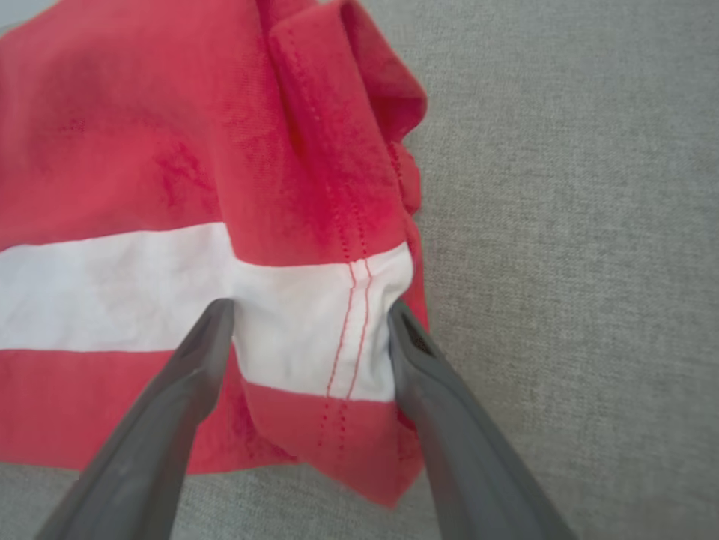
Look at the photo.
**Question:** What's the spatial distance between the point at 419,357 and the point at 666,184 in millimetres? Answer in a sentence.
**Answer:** From the point at 419,357 to the point at 666,184 it is 110 millimeters.

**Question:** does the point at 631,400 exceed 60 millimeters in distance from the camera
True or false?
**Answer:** true

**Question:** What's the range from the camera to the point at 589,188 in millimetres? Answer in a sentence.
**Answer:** The photo places the point at 589,188 at a depth of 136 millimeters.

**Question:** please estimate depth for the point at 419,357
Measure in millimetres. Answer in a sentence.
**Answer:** The point at 419,357 has a depth from the camera of 86 millimeters.

